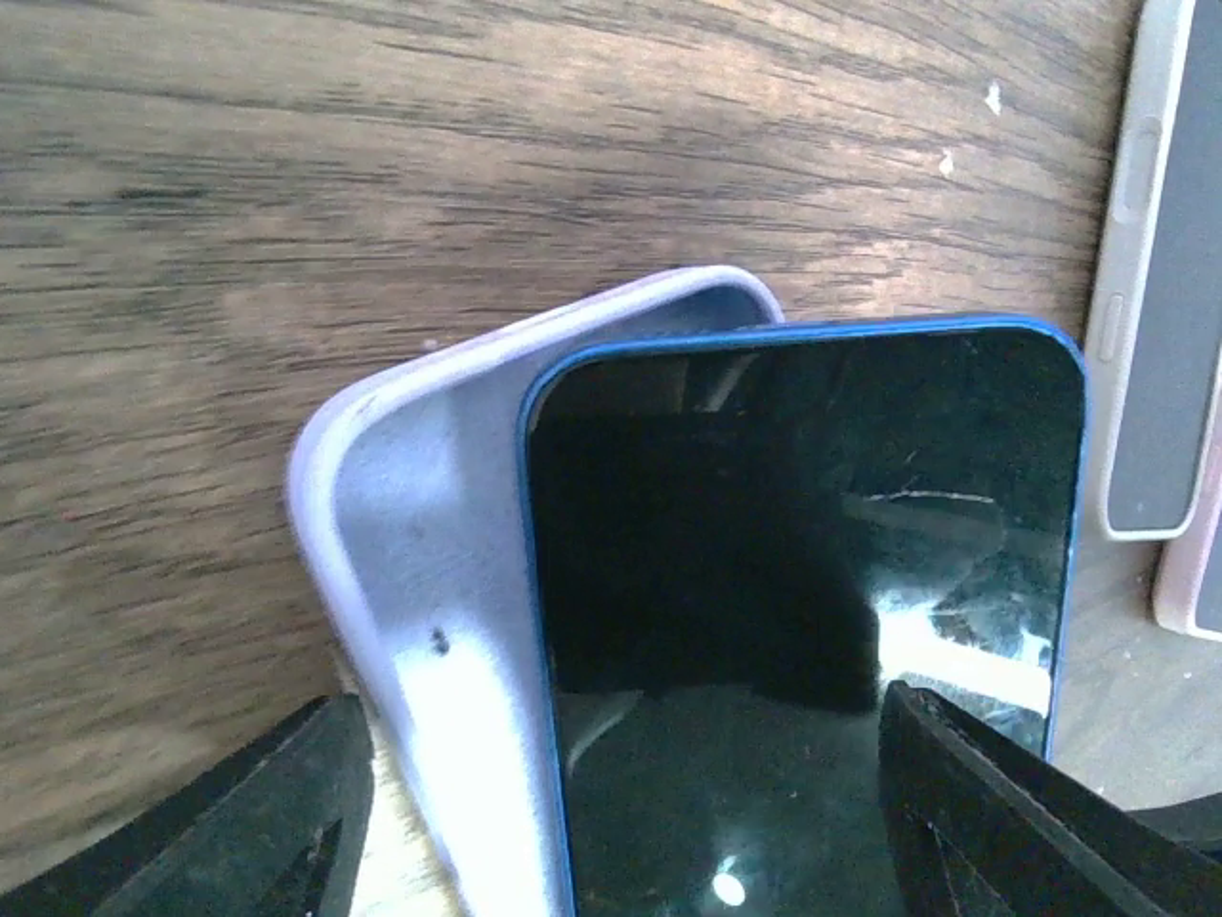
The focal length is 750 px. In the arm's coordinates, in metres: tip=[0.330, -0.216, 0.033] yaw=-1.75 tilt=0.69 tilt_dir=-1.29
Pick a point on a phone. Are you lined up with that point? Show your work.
Phone: pixel (791, 526)
Going straight down, the gripper lands at: (588, 714)
Offset right in the picture ≈ 0.020 m
Offset up in the picture ≈ 0.026 m
Picture right, in the arm's axes = (cos(yaw), sin(yaw)) = (cos(-1.75), sin(-1.75)) = (-0.178, -0.984)
Picture up, in the arm's axes = (-sin(yaw), cos(yaw)) = (0.984, -0.178)
Move = offset right · picture right + offset up · picture up = 0.020 · (-0.178, -0.984) + 0.026 · (0.984, -0.178) = (0.022, -0.024) m
New position = tip + move = (0.330, -0.216) + (0.022, -0.024) = (0.352, -0.240) m
Distance to move = √(0.022² + (-0.024)²) = 0.033 m
Lined up (within 0.02 m)? 0.033 ≥ 0.02, so no
